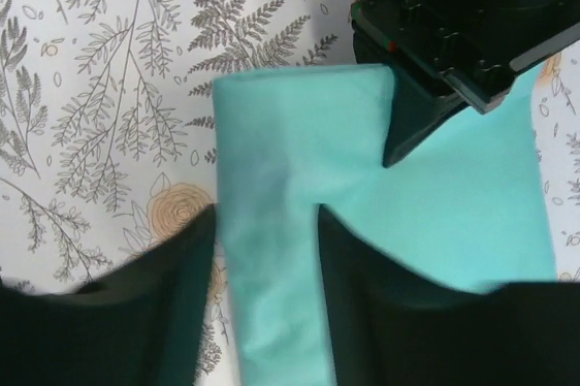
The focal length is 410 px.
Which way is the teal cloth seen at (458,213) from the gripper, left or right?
right
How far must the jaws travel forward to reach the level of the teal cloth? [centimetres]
4.8 cm
